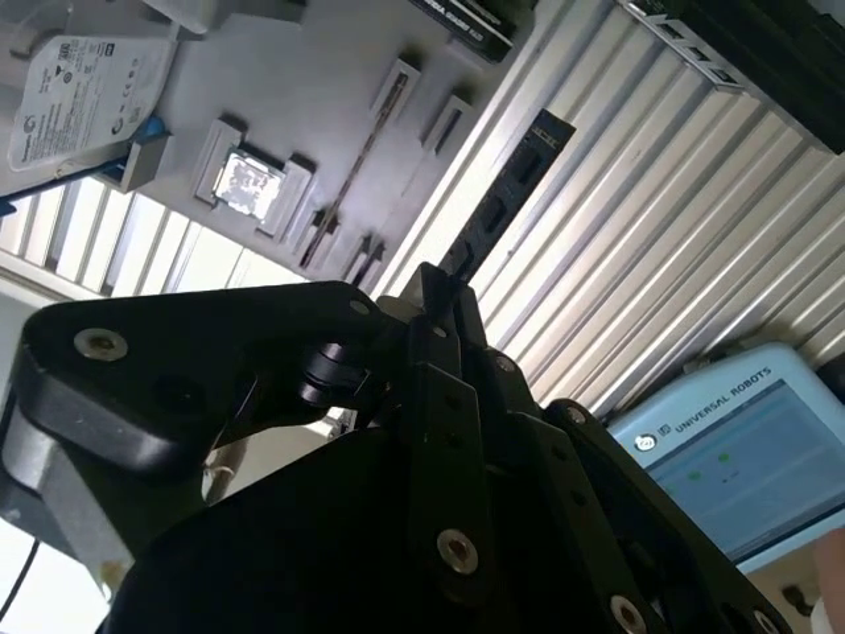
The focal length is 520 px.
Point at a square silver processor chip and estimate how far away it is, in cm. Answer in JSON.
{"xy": [247, 185], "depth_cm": 32.4}
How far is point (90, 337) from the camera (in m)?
0.072
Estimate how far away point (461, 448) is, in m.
0.082
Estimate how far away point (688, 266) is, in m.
0.369
